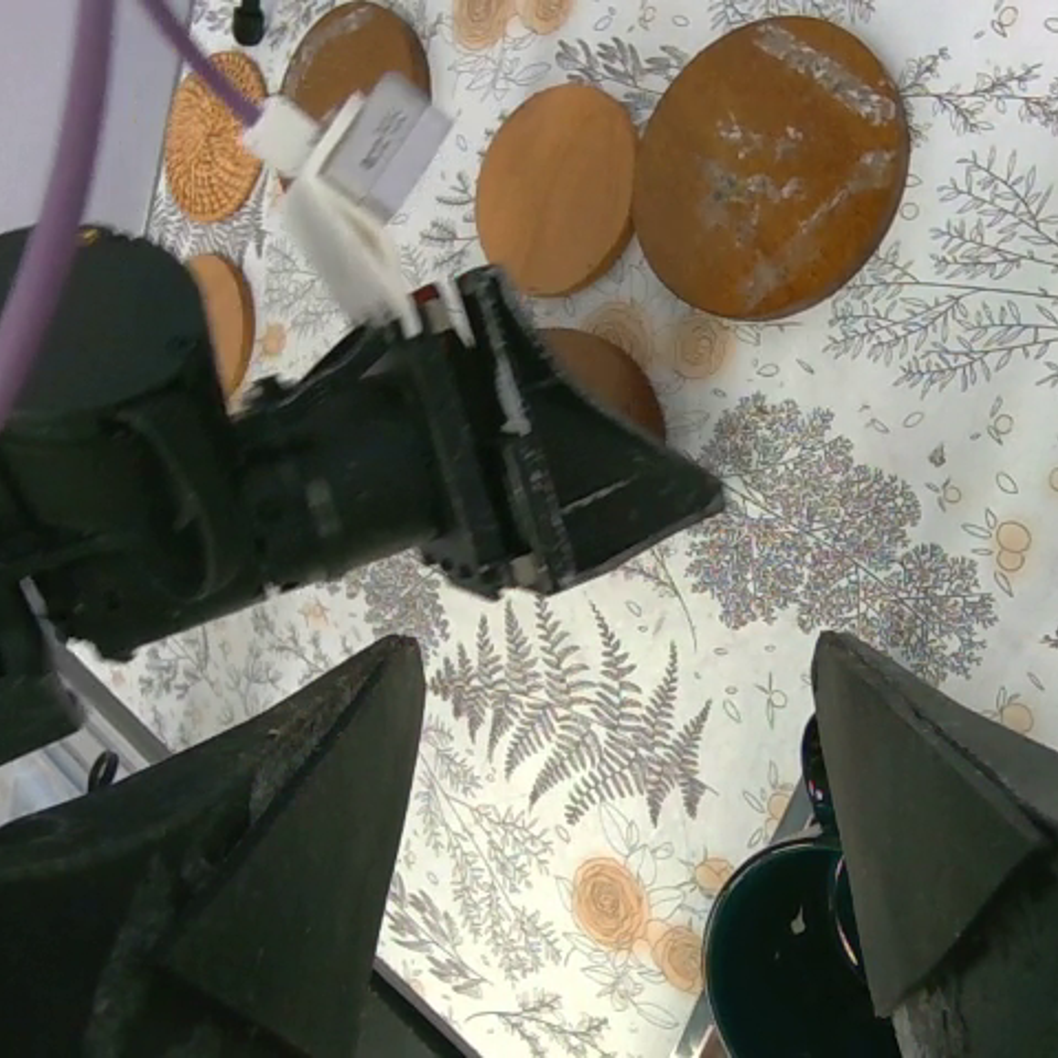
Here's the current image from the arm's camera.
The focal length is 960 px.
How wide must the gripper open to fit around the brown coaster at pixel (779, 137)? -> 4in.
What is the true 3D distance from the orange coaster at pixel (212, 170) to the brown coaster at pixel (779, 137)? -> 15in.
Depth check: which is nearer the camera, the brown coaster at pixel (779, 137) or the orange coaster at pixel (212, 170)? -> The brown coaster.
